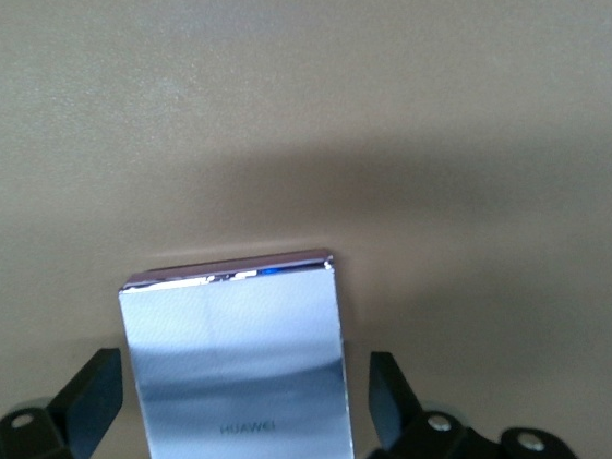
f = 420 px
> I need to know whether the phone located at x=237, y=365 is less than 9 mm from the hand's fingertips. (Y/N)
N
